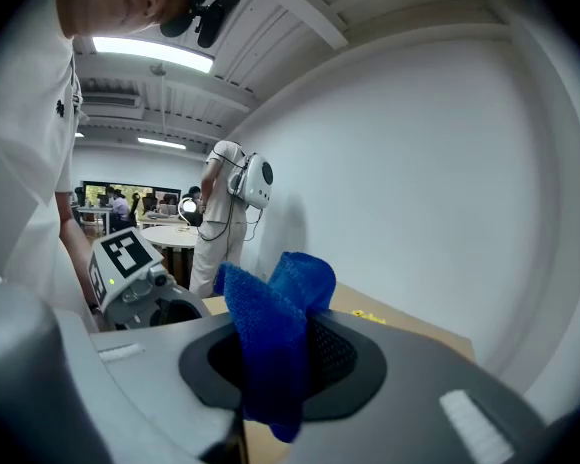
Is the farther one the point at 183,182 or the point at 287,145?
the point at 183,182

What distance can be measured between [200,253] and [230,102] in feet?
7.095

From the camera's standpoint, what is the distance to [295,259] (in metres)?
0.110

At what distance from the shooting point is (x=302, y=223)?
3.993 feet

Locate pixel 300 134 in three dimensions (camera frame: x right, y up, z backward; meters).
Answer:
(0.095, 0.887, -1.237)

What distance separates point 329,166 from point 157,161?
15.823ft

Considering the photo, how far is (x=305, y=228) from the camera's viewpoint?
119.2 centimetres

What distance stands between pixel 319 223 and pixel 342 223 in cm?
18.7

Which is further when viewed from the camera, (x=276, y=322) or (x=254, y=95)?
(x=254, y=95)

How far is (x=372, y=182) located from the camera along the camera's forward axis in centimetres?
80.7

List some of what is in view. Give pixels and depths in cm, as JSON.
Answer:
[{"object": "cloth", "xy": [275, 330], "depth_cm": 7.2}]

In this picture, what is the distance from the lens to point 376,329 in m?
0.065

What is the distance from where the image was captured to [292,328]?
7.5 cm

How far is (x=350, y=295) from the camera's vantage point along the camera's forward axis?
79.7cm

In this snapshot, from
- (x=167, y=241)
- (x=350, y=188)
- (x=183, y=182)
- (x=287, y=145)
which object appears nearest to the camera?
(x=350, y=188)

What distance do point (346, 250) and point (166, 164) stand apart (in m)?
5.057

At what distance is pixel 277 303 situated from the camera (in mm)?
77

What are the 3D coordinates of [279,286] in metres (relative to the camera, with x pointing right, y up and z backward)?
(-0.007, -0.037, -0.098)
